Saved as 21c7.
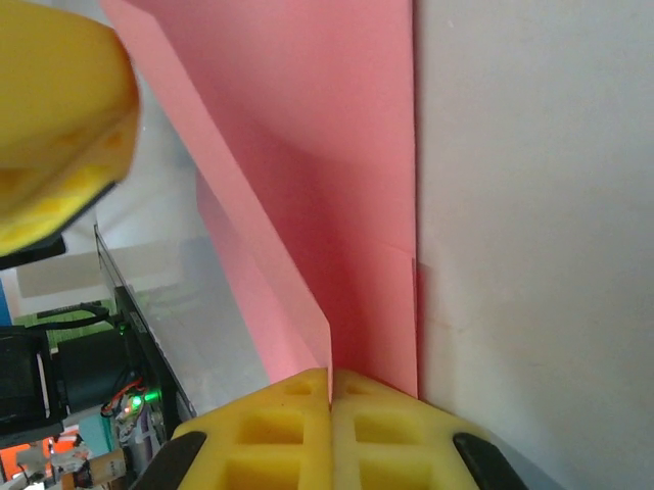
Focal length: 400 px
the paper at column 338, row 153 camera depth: 86 millimeters.
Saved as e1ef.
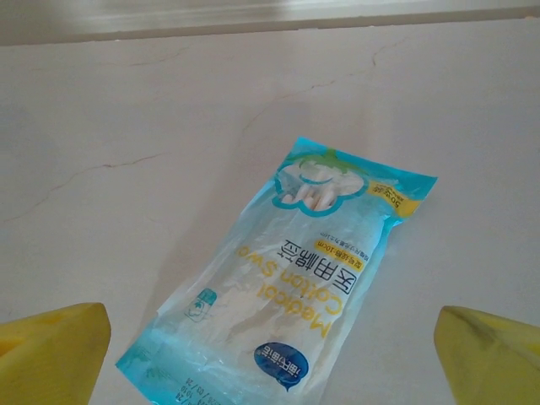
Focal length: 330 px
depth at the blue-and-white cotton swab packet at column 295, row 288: 163 millimeters.
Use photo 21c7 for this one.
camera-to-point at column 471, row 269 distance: 65 millimeters.
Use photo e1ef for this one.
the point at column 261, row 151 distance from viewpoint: 251 millimeters.
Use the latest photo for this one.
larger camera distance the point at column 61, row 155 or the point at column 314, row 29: The point at column 314, row 29.
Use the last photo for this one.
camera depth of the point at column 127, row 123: 302 millimeters.
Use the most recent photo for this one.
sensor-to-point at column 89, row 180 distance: 258 millimeters.
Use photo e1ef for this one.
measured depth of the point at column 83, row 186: 254 millimeters.
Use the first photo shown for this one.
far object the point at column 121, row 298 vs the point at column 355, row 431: The point at column 121, row 298.
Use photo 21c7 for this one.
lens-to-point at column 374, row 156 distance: 77 millimeters.
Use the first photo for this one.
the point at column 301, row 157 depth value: 97 millimeters.
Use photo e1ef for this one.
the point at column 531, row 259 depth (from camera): 169 millimeters.
